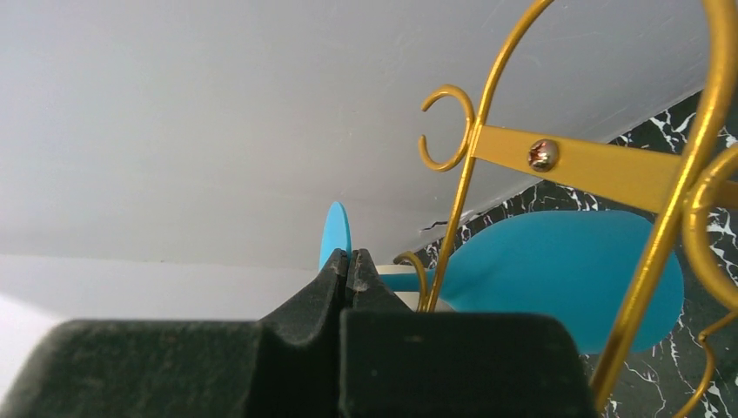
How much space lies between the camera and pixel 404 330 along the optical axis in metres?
0.033

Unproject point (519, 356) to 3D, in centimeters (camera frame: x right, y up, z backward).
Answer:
(1.3, -1.2, -3.1)

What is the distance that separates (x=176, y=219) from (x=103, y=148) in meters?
0.220

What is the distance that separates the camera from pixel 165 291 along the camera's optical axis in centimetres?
81.1

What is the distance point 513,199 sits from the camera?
0.572 meters

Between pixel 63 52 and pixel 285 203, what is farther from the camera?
pixel 285 203

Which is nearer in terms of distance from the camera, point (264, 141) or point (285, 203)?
point (264, 141)

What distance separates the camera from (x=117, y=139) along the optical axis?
0.426 metres

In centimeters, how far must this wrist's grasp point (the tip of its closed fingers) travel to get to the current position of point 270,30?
23.5

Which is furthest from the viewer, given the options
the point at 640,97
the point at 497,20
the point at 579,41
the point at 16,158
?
the point at 16,158

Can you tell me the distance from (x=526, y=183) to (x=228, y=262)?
658 mm

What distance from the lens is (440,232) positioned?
0.724 metres

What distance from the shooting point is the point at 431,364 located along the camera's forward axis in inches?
1.22

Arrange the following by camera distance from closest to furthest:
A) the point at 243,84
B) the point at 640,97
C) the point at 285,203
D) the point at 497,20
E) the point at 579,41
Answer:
the point at 497,20 → the point at 579,41 → the point at 243,84 → the point at 640,97 → the point at 285,203

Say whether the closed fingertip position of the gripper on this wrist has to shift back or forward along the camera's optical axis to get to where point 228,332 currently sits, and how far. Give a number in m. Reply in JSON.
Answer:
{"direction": "back", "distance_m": 0.117}

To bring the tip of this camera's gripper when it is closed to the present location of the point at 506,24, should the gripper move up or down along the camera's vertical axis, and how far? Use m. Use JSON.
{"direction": "up", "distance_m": 0.168}

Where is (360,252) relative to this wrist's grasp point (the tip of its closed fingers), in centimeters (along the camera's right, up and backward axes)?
(0.5, 0.3, 0.9)

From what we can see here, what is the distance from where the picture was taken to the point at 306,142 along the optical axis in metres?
0.452

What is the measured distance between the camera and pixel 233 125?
0.417 m

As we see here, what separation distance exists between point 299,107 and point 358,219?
0.327m

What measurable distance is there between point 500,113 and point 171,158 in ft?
1.309

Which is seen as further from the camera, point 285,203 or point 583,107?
point 285,203

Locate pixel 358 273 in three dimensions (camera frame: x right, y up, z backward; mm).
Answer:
(-3, -18, -113)

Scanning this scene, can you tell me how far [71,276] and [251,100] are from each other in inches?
25.85

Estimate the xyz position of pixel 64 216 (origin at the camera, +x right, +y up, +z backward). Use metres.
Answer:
(-0.487, -0.006, -0.596)

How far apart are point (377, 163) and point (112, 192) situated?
38.4 cm

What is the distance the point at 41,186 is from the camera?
20.14 inches
